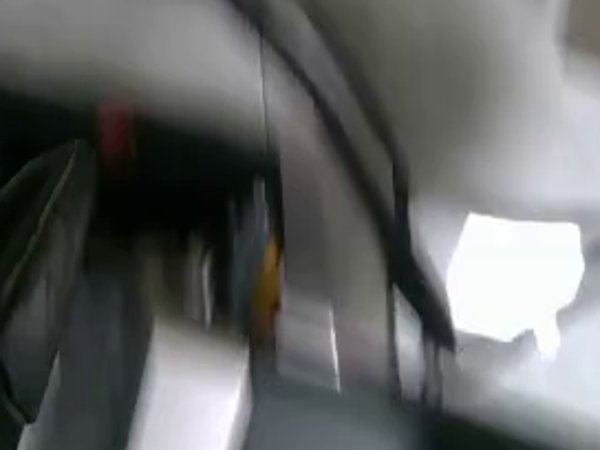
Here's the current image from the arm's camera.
| straight-line distance the surface at (393, 95) to the surface at (12, 18) | 40 cm |
| straight-line distance the surface at (466, 87) to the surface at (281, 87) | 31 cm |
| straight-line distance the surface at (561, 201) to the surface at (470, 243) | 11 cm |
| the surface at (561, 201) vs the surface at (12, 18) farther | The surface at (561, 201) |
| farther item, the surface at (470, 243) vs the surface at (281, 87) | The surface at (470, 243) |
| shallower of the surface at (466, 87) and the surface at (20, 104) | The surface at (20, 104) |
| the surface at (393, 95) camera depth | 78 cm |
